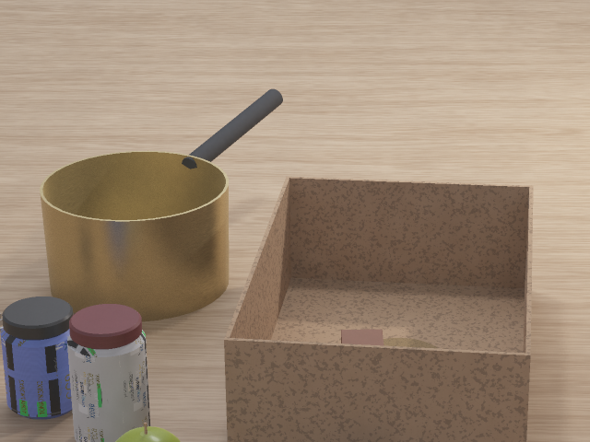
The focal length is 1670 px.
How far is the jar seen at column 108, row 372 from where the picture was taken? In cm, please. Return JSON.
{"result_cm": 145}
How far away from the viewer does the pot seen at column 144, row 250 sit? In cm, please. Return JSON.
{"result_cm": 170}
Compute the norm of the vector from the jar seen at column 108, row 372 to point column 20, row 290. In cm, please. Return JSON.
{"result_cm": 38}
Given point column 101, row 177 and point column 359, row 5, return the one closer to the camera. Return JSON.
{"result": "point column 101, row 177"}
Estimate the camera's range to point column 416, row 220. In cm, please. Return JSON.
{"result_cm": 177}
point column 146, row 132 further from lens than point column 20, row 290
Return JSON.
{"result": true}
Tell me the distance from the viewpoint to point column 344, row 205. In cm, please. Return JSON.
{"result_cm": 177}
